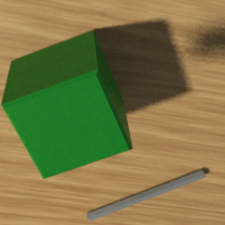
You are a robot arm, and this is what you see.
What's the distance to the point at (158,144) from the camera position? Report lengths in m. 0.26m
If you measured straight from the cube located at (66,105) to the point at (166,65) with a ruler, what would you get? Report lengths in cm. 6cm
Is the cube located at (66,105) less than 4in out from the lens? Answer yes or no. no
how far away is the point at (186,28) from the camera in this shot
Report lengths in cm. 23cm
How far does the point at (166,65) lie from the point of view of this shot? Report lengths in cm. 24cm
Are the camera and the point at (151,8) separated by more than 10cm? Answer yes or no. yes
